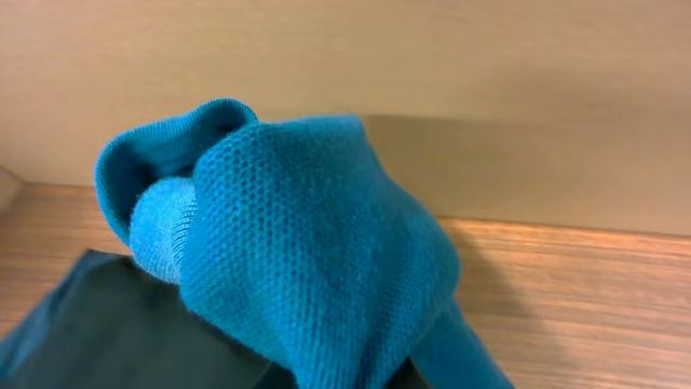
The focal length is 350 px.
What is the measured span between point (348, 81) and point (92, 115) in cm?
24.5

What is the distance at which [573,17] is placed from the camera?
0.171 metres

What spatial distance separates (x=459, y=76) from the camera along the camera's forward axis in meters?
0.214

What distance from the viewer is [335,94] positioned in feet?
0.806

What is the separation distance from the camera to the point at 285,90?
249mm

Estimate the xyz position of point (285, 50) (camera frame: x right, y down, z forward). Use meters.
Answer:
(-0.038, -0.091, 0.218)

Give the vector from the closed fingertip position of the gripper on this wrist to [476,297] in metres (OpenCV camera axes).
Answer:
(0.127, 0.065, 0.241)

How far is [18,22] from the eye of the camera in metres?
0.231

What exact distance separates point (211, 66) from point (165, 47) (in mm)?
30

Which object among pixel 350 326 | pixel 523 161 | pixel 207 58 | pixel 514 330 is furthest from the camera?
pixel 514 330

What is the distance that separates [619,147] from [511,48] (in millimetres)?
125

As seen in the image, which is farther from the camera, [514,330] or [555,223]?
[555,223]

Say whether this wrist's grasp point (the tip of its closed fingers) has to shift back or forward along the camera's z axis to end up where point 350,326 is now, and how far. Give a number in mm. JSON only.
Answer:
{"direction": "back", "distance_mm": 33}

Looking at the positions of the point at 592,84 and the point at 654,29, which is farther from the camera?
the point at 592,84

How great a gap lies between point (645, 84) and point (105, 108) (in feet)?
1.294

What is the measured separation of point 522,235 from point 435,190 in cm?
10.9

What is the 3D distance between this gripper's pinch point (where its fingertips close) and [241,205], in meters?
0.050

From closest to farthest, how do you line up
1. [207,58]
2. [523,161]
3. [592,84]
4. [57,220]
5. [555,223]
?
[592,84] < [207,58] < [523,161] < [555,223] < [57,220]

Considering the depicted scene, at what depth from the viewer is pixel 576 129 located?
236 millimetres

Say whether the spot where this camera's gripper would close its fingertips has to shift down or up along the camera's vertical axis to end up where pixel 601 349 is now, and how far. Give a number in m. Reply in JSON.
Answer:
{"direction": "down", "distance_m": 0.099}

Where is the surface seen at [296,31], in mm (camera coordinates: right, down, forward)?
(-29, -96, 204)

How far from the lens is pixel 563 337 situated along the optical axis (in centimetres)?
30.8

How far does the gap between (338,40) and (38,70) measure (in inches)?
9.71

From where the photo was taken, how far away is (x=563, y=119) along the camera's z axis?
230mm

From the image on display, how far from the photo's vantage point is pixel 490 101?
0.228 metres

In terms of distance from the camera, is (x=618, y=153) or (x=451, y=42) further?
(x=618, y=153)

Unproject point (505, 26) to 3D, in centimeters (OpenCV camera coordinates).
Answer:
(8.3, -8.8, 18.1)
